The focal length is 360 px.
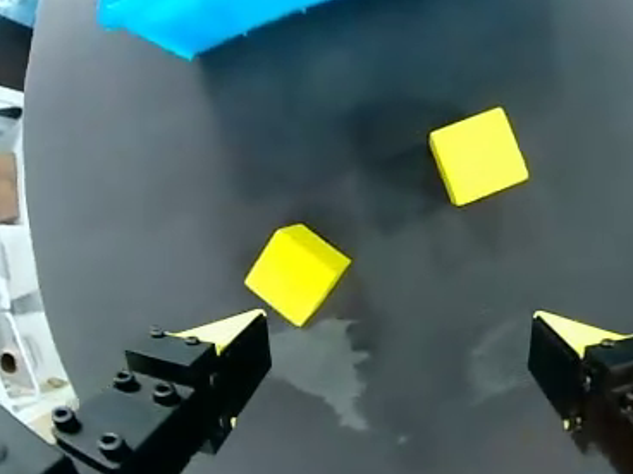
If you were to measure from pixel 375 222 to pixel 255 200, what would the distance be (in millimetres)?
62

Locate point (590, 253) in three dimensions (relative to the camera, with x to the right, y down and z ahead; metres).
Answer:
(0.130, 0.012, 0.138)

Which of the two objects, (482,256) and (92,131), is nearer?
(482,256)

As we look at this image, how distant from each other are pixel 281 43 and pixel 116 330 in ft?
0.710

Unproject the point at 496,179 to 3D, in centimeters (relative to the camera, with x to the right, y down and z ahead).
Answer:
(6.6, -2.1, 12.1)

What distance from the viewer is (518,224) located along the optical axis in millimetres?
147

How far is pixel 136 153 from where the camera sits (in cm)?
20.4

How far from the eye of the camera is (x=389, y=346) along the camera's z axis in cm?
17.1

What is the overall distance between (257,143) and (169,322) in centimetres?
12.1

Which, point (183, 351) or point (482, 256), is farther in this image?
point (482, 256)

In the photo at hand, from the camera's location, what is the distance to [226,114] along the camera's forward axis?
0.600ft

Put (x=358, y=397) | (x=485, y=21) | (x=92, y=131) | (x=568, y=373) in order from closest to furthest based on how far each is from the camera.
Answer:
1. (x=568, y=373)
2. (x=485, y=21)
3. (x=358, y=397)
4. (x=92, y=131)

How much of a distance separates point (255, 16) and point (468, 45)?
108mm

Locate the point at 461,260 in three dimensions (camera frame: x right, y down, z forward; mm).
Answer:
(66, 12, 157)

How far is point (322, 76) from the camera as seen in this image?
16.6 cm

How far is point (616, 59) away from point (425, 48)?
0.105 meters

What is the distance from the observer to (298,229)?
16.7 centimetres

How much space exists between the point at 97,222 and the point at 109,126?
2.54 inches

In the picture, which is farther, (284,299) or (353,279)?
(353,279)

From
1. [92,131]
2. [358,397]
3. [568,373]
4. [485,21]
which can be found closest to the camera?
[568,373]

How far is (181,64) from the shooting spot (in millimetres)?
190

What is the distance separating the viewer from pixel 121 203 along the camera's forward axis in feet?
0.693

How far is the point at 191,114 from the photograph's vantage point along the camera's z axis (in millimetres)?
189
